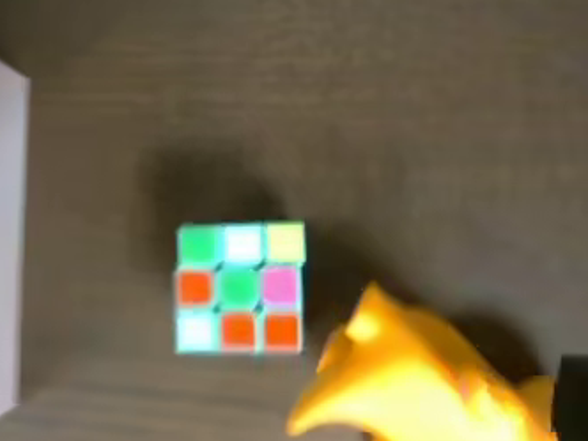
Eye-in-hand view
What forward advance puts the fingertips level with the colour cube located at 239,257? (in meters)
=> 0.143
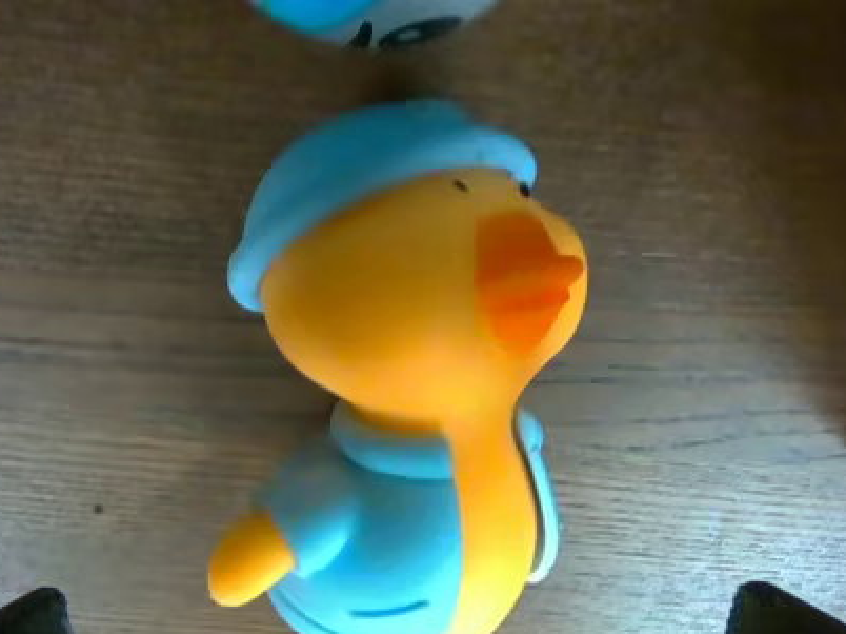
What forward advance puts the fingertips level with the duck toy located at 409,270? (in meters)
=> 0.022
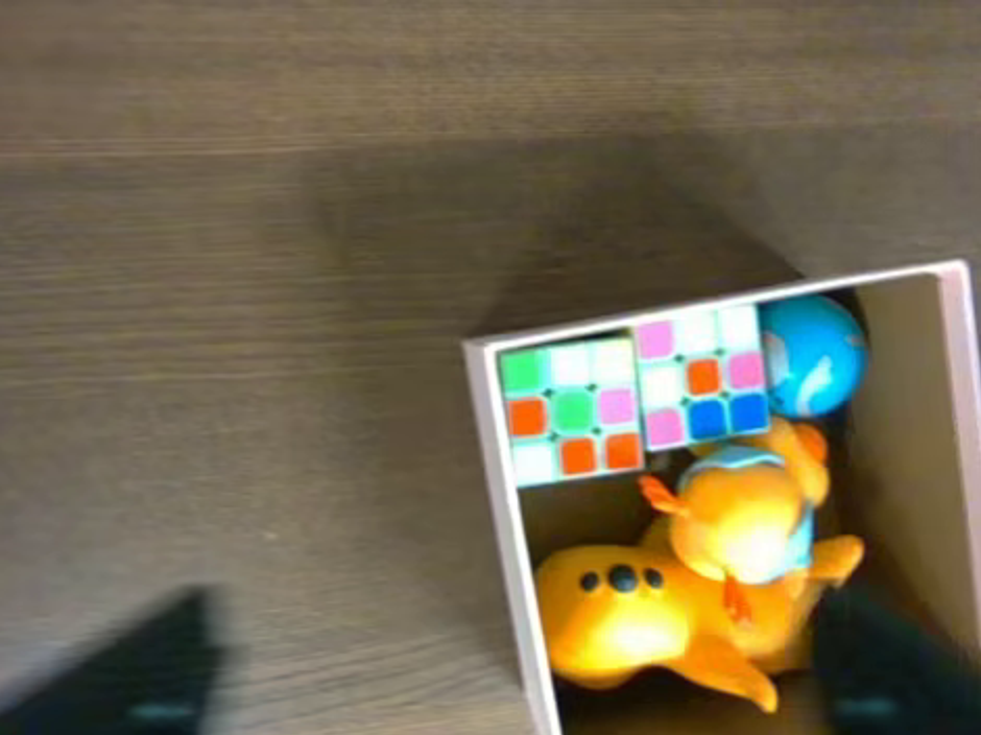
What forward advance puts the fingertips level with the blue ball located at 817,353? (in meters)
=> 0.197
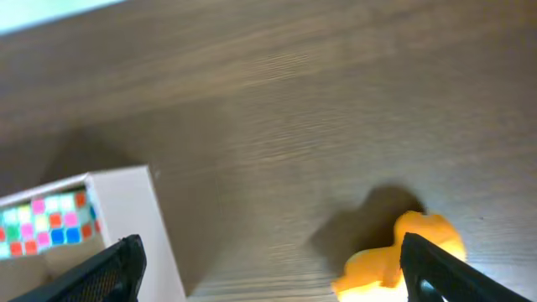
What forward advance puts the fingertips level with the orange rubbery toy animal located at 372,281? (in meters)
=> 0.118
